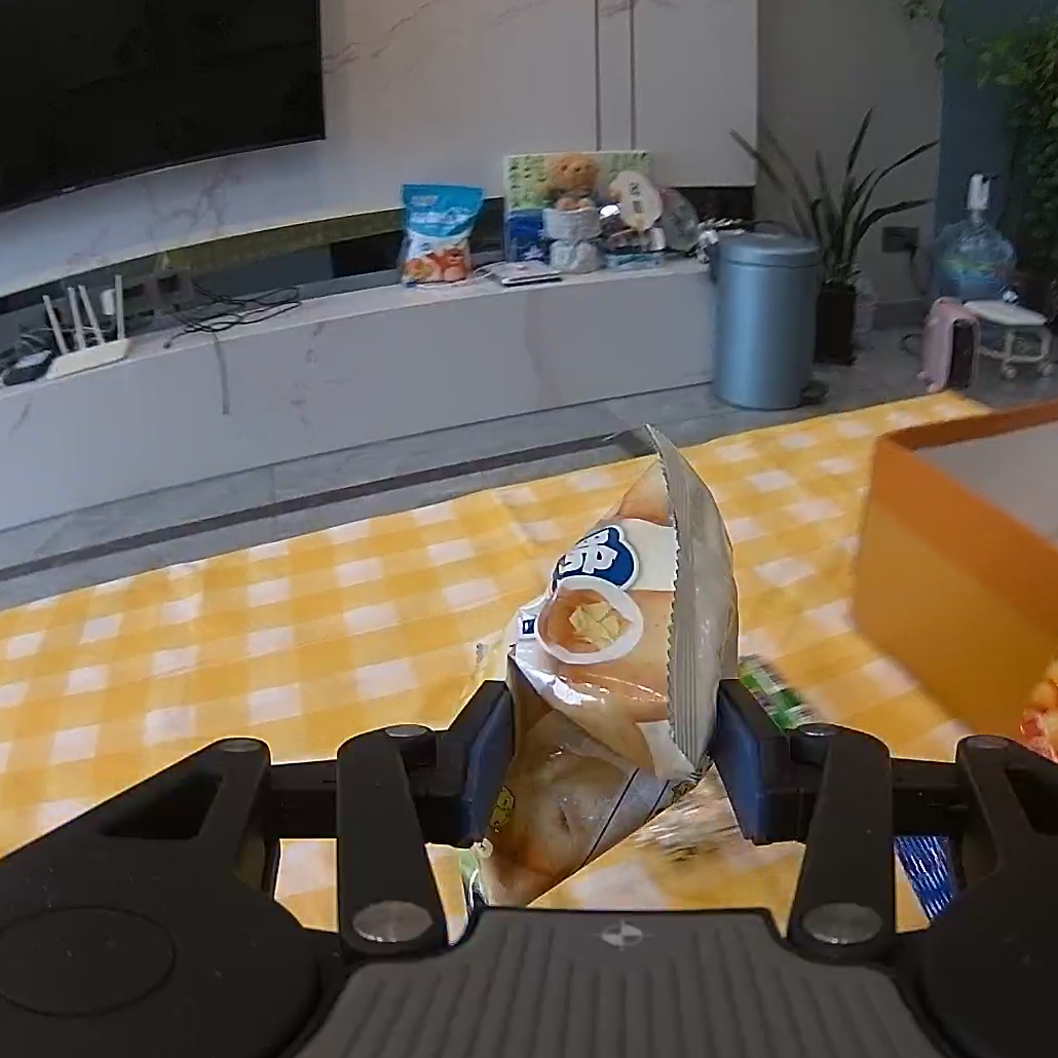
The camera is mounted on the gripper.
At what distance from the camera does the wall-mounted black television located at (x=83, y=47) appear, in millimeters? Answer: Close to 1102 mm.
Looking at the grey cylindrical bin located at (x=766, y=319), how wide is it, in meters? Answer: Best guess: 0.24 m.
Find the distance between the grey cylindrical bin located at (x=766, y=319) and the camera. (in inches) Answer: Somewhere near 68 in.
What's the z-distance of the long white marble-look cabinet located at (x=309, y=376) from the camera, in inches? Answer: Depth: 61 in.
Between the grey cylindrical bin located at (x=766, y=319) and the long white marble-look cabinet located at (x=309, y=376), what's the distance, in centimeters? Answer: It's about 103 cm.
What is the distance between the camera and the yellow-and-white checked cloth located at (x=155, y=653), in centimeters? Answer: That's 41 cm.
